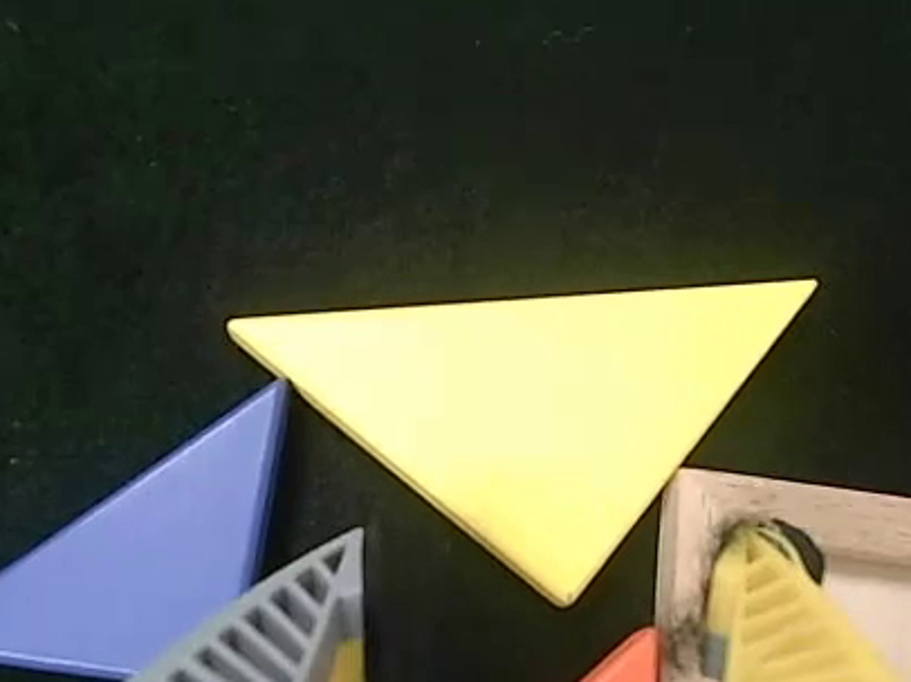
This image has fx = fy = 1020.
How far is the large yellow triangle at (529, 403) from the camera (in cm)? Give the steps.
Actual span: about 4.5 cm
Edges: (522, 301), (542, 590)
Span in the image = sqrt((542 - 522)^2 + (590 - 301)^2) = 290 px
Depth = focal length * actual span / span in the image = 1020 * 4.5 / 290 = 15.8 cm
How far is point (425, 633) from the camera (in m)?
0.153
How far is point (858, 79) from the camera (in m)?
0.182
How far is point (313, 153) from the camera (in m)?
0.172
